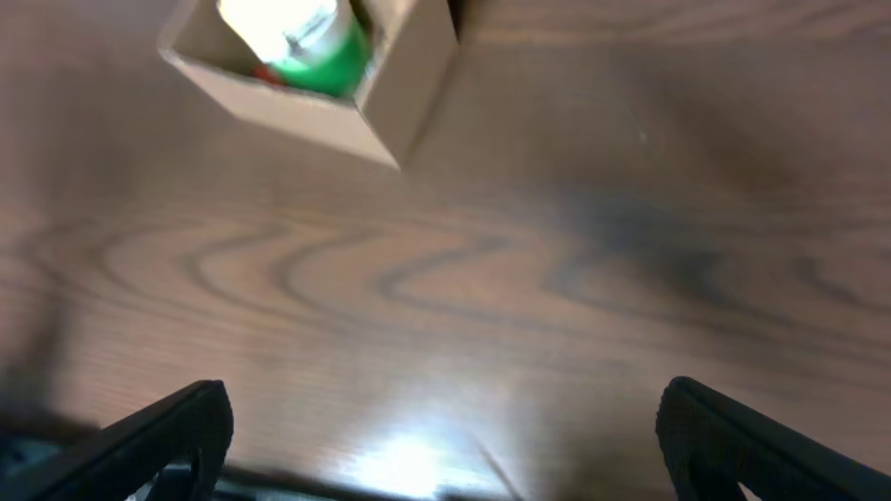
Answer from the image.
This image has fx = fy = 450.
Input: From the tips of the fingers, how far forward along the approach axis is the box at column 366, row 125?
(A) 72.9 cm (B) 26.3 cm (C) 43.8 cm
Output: B
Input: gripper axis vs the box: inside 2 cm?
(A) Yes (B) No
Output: B
